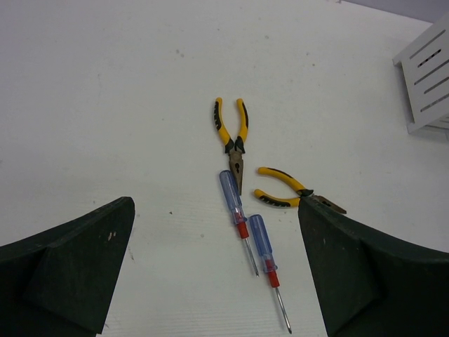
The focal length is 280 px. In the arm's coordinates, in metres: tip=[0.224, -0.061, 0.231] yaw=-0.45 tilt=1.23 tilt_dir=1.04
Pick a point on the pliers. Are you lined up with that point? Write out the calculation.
Pliers: pixel (234, 149)
Going straight down, the gripper lands at: (184, 242)
Offset right in the image: about 0.070 m
Offset up in the image: about 0.142 m
Image right, in the arm's axes = (cos(yaw), sin(yaw)) = (cos(-0.45), sin(-0.45)) = (0.900, -0.435)
Image up, in the arm's axes = (-sin(yaw), cos(yaw)) = (0.435, 0.900)
Move = offset right * image right + offset up * image up = 0.070 * (0.900, -0.435) + 0.142 * (0.435, 0.900) = (0.125, 0.097) m
Goal = tip + move = (0.224, -0.061) + (0.125, 0.097) = (0.349, 0.036) m
Distance to move = sqrt(0.125^2 + 0.097^2) = 0.158 m
Lined up (within 0.02 m)? 0.158 >= 0.02, so no
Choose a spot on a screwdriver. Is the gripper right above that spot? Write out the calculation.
Screwdriver: pixel (226, 179)
Going straight down, the gripper lands at: (184, 242)
Offset right in the image: about 0.057 m
Offset up in the image: about 0.090 m
Image right, in the arm's axes = (cos(yaw), sin(yaw)) = (cos(-0.45), sin(-0.45)) = (0.900, -0.435)
Image up, in the arm's axes = (-sin(yaw), cos(yaw)) = (0.435, 0.900)
Move = offset right * image right + offset up * image up = 0.057 * (0.900, -0.435) + 0.090 * (0.435, 0.900) = (0.090, 0.056) m
Goal = tip + move = (0.224, -0.061) + (0.090, 0.056) = (0.314, -0.005) m
Distance to move = sqrt(0.090^2 + 0.056^2) = 0.106 m
Lined up (within 0.02 m)? 0.106 >= 0.02, so no
